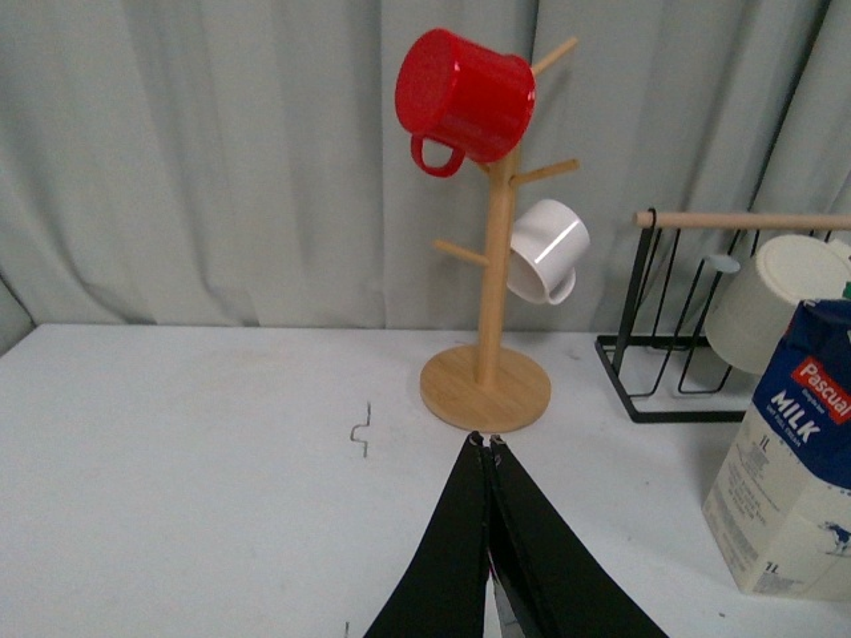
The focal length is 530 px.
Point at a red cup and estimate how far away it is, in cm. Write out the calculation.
Position in the image: (466, 96)
Endpoints: (396, 86), (522, 133)
Size in the image = sqrt((522 - 396)^2 + (133 - 86)^2) = 134 px
True size ≈ 8.9 cm
Depth = focal length * true size / size in the image = 530 * 8.9 / 134 = 35.2 cm
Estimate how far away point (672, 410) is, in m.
0.49
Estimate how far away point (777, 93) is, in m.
0.46
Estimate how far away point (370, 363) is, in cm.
55.3
